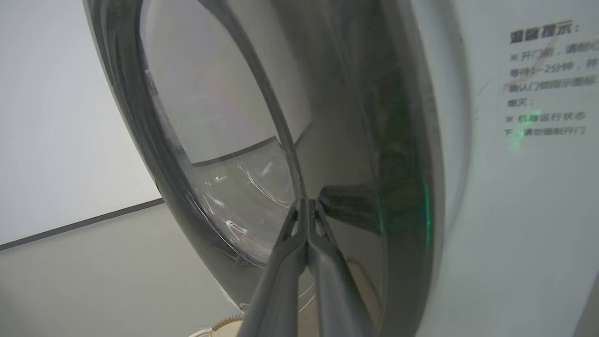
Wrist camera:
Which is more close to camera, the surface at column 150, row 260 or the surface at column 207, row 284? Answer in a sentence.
The surface at column 207, row 284 is closer.

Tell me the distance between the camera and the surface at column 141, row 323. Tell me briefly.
Estimated at 0.597 meters.

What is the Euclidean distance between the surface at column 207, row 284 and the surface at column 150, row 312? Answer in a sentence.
I get 0.163 meters.

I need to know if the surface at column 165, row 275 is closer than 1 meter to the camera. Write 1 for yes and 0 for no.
1

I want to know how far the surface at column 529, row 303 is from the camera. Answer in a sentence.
It's 0.101 meters away.

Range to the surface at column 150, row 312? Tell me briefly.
0.626 meters, roughly.

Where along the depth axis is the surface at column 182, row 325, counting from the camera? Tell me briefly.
Somewhere near 0.568 meters.

